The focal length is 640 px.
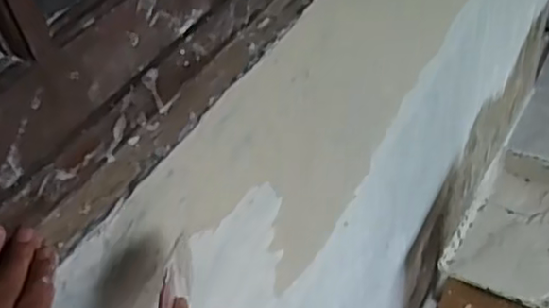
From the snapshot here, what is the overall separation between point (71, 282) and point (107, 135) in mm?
105

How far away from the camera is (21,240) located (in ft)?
1.35

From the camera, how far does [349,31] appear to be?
0.69m

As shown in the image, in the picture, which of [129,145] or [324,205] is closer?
[129,145]

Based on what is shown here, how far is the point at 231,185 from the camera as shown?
1.880 feet

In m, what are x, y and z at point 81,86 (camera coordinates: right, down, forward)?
(-0.122, -0.043, 0.439)

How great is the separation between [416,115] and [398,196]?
141 millimetres

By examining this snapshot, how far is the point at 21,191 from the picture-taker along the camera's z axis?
0.42 meters

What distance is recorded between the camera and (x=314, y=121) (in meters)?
0.68

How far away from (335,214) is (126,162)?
40.8 centimetres

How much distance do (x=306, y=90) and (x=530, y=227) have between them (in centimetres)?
78.1

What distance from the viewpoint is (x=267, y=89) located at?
577mm

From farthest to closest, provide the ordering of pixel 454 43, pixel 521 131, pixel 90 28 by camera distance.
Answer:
1. pixel 521 131
2. pixel 454 43
3. pixel 90 28

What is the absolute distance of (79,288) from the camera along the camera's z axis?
434 mm

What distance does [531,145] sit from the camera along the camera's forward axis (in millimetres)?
1948

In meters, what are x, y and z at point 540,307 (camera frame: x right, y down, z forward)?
(0.470, 0.271, 1.078)

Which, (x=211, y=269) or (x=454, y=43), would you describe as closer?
(x=211, y=269)

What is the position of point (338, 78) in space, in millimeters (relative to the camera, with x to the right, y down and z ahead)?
(71, -81, 705)

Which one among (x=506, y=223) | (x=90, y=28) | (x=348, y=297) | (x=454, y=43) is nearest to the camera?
(x=90, y=28)

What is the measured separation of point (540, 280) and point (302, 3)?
0.78m

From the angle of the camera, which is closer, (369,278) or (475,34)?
(369,278)

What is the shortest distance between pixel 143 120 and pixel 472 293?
885 millimetres

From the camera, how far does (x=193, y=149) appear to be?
49.9 centimetres
